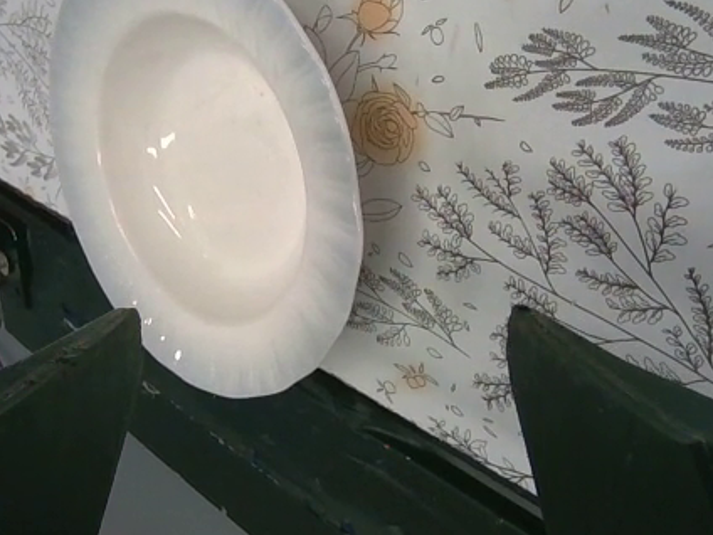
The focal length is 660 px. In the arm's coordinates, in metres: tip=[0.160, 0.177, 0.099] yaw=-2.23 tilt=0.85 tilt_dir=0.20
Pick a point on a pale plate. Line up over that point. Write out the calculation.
Pale plate: at (204, 148)
Going straight down, the gripper lands at: (505, 224)
Error right in the picture ~ -0.137 m
Error up in the picture ~ 0.005 m
Picture right, in the arm's axes = (cos(yaw), sin(yaw)) = (cos(-2.23), sin(-2.23)) = (-0.612, -0.790)
Picture up, in the arm's axes = (-sin(yaw), cos(yaw)) = (0.790, -0.612)
Move = error right * picture right + error up * picture up = -0.137 * (-0.612, -0.790) + 0.005 * (0.790, -0.612) = (0.088, 0.105) m
Goal = tip + move = (0.160, 0.177) + (0.088, 0.105) = (0.248, 0.282) m
Length of the move = sqrt(0.088**2 + 0.105**2) = 0.137 m
Already lined up (within 0.02 m)? 0.137 >= 0.02, so no
